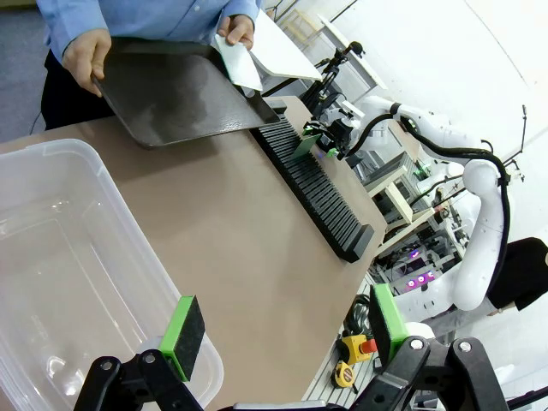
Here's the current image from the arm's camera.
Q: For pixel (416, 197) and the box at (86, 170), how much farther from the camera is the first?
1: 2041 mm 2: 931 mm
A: 1
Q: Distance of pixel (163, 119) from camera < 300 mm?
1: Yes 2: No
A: 2
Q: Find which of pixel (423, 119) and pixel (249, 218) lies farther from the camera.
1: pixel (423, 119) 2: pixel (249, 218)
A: 1
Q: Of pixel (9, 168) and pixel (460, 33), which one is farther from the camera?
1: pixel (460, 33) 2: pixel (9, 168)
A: 1
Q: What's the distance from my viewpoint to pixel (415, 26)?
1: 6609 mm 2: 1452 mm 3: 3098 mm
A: 3
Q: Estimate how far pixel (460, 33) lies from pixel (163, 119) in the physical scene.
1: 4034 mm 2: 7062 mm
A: 1
